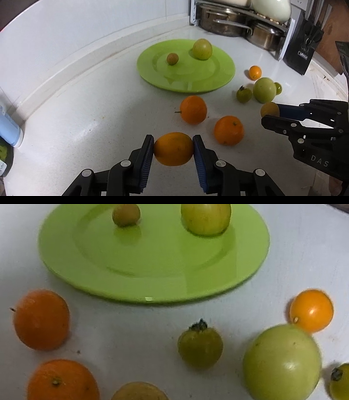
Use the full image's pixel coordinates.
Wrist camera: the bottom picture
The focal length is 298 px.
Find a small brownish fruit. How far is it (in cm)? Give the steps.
Pixel: (126, 213)
Endpoints: (111, 216), (140, 212)
Size in the image = sqrt((140 - 111)^2 + (216 - 212)^2) = 29 px
Physical size: about 2.9 cm
Distance from the camera = focal length * physical size / size in the image = 298 * 2.9 / 29 = 29.8 cm
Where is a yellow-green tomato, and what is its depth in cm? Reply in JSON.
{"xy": [205, 208], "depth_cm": 25.1}
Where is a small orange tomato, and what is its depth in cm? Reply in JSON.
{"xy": [311, 310], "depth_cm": 18.9}
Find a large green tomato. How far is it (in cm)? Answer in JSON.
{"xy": [281, 365], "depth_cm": 14.9}
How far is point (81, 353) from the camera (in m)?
0.205
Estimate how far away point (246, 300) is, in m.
0.230
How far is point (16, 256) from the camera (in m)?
0.283
